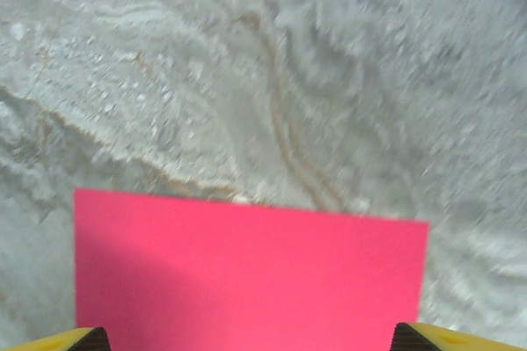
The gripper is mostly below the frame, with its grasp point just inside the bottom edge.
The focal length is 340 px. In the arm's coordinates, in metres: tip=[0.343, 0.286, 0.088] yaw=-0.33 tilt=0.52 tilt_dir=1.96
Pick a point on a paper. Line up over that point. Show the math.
Paper: at (242, 312)
Spot straight below the gripper: (304, 277)
Offset right in the image ~ -0.031 m
Offset up in the image ~ -0.020 m
Image right, in the arm's axes = (cos(yaw), sin(yaw)) = (cos(-0.33), sin(-0.33)) = (0.946, -0.324)
Image up, in the arm's axes = (-sin(yaw), cos(yaw)) = (0.324, 0.946)
Move = offset right * image right + offset up * image up = -0.031 * (0.946, -0.324) + (-0.020) * (0.324, 0.946) = (-0.036, -0.009) m
Target = tip + move = (0.343, 0.286) + (-0.036, -0.009) = (0.307, 0.277) m
Distance to move = sqrt((-0.036)**2 + (-0.009)**2) = 0.037 m
Already lined up (within 0.02 m)? 0.037 >= 0.02, so no
